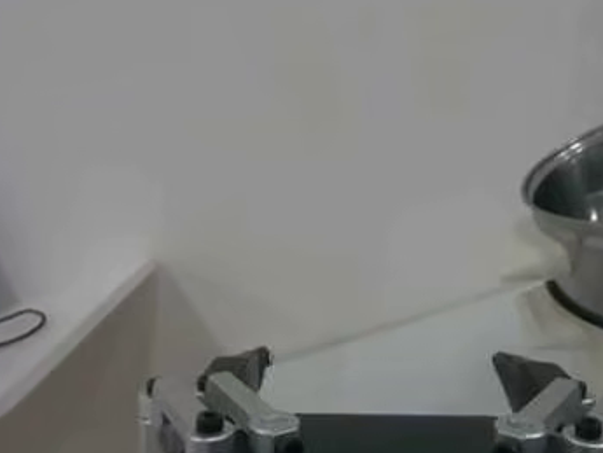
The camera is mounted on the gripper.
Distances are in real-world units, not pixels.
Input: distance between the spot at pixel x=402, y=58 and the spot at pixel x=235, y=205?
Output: about 11in
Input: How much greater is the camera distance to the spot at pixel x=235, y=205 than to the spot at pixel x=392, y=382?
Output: about 4in
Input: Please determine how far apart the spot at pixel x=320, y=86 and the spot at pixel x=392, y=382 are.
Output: about 14in
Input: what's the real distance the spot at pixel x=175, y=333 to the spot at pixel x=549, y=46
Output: about 25in
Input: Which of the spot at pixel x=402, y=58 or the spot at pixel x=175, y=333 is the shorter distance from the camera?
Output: the spot at pixel x=402, y=58
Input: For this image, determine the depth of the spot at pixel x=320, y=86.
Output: about 28in
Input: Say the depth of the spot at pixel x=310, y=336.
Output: about 32in
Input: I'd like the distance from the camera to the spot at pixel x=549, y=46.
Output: about 26in
